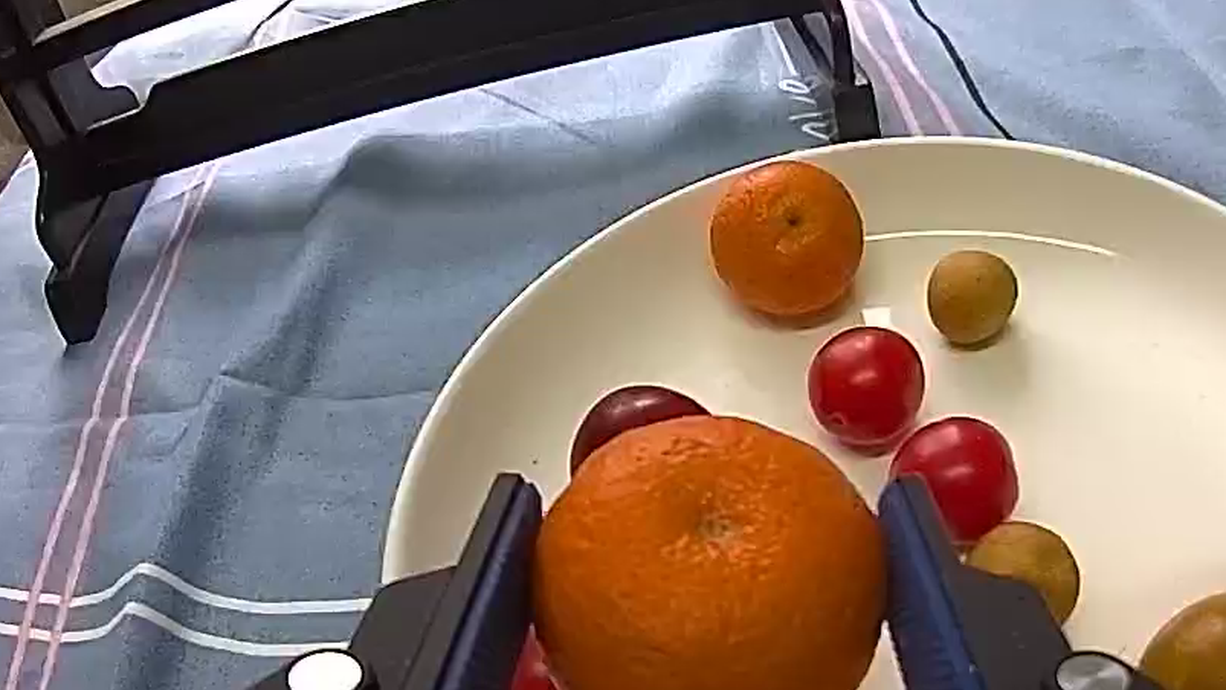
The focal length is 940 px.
The small orange fruit near (782,225) is placed, relative to the white plate near (1156,376), to the left in this shot.
If the robot picked up the white plate near (1156,376), it would carry it to the red tomato near (867,370) by moving it to the left in the frame.
Pushing the mandarin near (706,562) to the small orange fruit near (782,225) moves it, in depth from the camera, farther
If the white plate near (1156,376) were picked up and set down at the mandarin near (706,562), it would have traveled across the image to the left.
Vertical direction of the white plate near (1156,376) from the small orange fruit near (782,225) in the frame: down
The way the small orange fruit near (782,225) must go, vertically in the frame, to land at the red tomato near (867,370) is down.
the depth move for the red tomato near (867,370) to reach the mandarin near (706,562), relative to the camera, is closer
